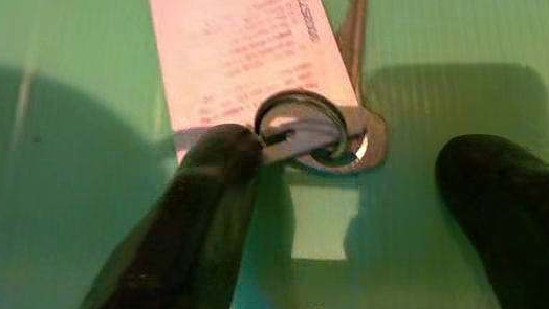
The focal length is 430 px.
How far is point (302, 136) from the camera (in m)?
0.10
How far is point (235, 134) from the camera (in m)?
0.10
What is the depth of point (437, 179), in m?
0.11
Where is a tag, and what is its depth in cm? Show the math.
Position in the image: (244, 35)
Opposite edges: (160, 64), (322, 6)
Span in pixels = √((322 - 160)² + (64 - 6)²) = 172 px
Physical span ≈ 4.9 cm
Distance = focal length × physical span / span in pixels = 430 × 4.9 / 172 = 12.2 cm
